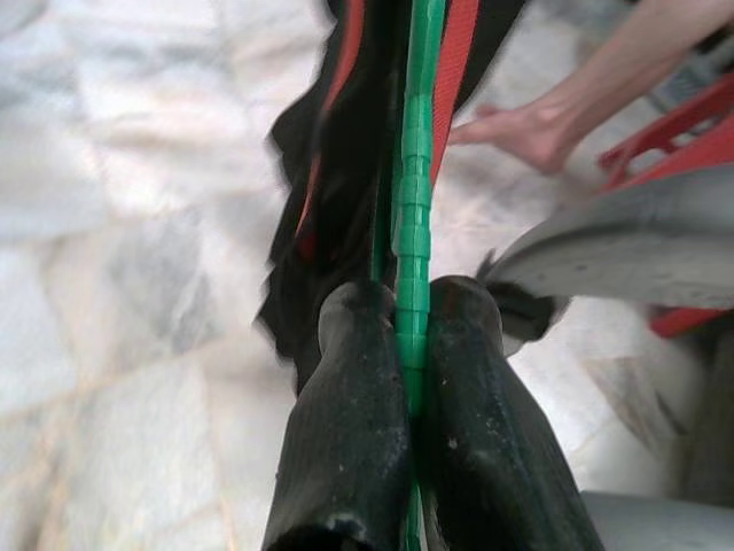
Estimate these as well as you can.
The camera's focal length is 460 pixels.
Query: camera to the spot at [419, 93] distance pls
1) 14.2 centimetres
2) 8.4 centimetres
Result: 2) 8.4 centimetres
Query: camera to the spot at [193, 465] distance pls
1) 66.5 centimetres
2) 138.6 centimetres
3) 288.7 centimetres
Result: 1) 66.5 centimetres
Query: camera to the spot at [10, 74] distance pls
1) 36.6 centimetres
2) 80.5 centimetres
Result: 2) 80.5 centimetres
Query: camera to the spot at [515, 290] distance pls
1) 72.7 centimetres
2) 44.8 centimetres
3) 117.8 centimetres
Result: 2) 44.8 centimetres
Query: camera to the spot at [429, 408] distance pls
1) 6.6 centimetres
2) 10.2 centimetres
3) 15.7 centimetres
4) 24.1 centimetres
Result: 1) 6.6 centimetres
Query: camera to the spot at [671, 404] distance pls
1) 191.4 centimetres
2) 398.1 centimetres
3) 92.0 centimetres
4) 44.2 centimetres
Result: 3) 92.0 centimetres
